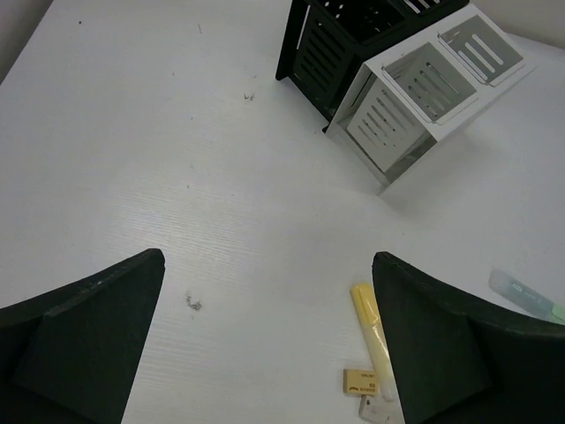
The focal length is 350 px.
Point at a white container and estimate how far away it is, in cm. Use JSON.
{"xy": [454, 87], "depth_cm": 36.3}
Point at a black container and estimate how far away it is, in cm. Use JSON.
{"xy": [344, 33], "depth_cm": 34.2}
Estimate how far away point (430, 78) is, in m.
0.37
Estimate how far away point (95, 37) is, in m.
0.45
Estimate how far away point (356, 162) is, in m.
0.45
